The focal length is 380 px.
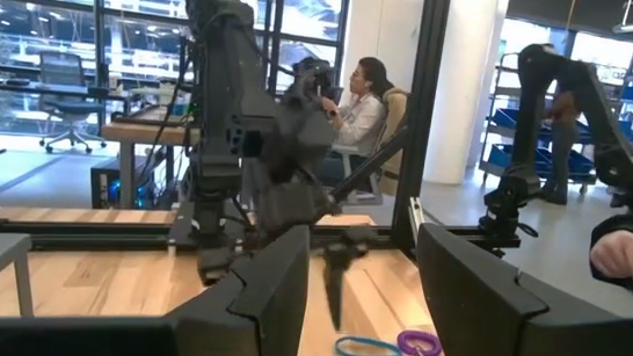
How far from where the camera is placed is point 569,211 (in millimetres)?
3986

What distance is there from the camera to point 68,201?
2.960 m

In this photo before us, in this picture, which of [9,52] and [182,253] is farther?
[9,52]

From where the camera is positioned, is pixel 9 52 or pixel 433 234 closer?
pixel 433 234

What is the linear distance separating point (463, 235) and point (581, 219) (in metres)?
3.863

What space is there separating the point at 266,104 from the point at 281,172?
0.113 m

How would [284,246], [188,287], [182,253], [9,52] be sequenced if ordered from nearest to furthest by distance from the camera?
[284,246] < [188,287] < [182,253] < [9,52]

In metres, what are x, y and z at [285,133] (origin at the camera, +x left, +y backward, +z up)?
(0.031, -0.382, 0.044)

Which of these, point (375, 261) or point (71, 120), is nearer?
point (375, 261)

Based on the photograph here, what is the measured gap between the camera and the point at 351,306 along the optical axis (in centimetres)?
52.6

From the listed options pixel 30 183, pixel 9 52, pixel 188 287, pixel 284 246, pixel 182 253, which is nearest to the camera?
pixel 284 246

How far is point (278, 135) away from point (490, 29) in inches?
167.81

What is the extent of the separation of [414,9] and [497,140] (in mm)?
1785

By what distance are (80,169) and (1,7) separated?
66.57 inches

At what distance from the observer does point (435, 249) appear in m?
0.091

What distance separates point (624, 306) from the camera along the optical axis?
7.071 feet

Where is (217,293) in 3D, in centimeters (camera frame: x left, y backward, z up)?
(1.7, -6.6, -2.0)

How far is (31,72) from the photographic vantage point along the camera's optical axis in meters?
3.785

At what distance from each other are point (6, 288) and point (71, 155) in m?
4.361

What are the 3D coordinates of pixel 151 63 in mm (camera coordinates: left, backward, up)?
(1688, -3896, 1175)

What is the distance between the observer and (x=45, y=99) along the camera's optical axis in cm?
385.4

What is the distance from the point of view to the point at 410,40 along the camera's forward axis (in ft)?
13.975

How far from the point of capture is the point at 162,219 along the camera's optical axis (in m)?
0.748
